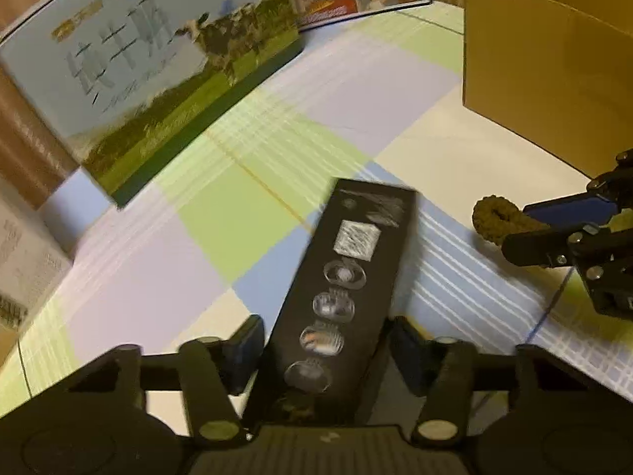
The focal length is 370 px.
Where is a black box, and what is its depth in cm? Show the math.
Position in the image: (326, 357)
Edge pixels: (287, 294), (385, 326)
Size in pixels = √((385 - 287)² + (326 - 294)²) = 103 px
Real size ≈ 4.0 cm
Depth = focal length · real size / size in pixels = 370 · 4.0 / 103 = 14.4 cm
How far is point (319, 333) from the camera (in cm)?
13.6
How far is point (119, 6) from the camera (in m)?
0.222
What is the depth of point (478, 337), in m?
0.205
